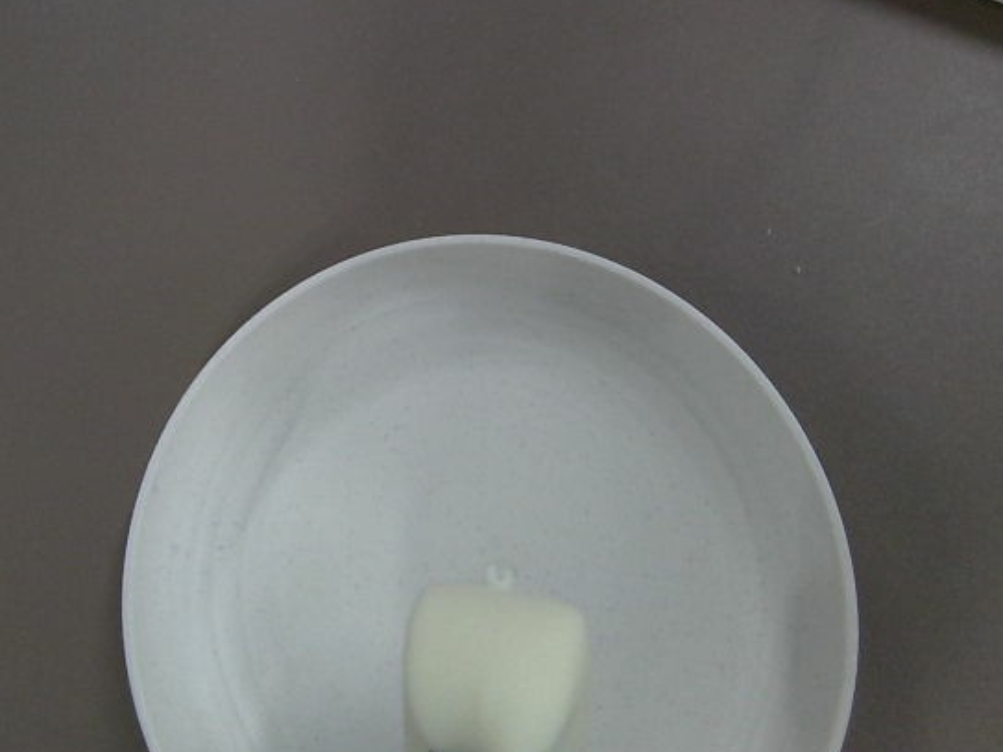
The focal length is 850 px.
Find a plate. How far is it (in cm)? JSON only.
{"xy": [477, 407], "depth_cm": 26.5}
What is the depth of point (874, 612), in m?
0.240
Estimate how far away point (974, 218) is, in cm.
25.7
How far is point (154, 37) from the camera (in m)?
0.323
